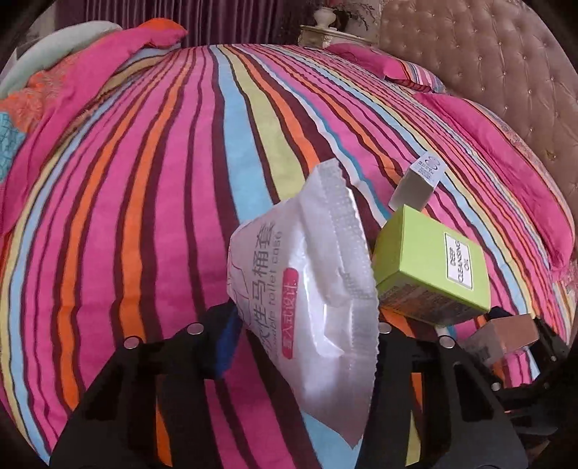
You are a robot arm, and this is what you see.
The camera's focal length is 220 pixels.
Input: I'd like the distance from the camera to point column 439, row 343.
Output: Somewhere near 0.063 meters.
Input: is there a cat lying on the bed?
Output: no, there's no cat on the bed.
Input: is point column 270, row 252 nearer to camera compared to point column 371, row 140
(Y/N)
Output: Y
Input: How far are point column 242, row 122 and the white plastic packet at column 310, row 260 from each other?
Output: Roughly 0.237 meters in a straight line.
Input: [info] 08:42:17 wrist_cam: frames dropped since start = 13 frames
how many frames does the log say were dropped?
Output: the log says 13 frames were dropped.
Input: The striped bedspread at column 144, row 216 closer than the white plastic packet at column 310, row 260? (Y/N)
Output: N
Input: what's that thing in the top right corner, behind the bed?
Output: a tufted, padded headboard
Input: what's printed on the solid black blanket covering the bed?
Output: the blanket isn't solid black, it has stripes in lots of colours like pink, orange and blue.
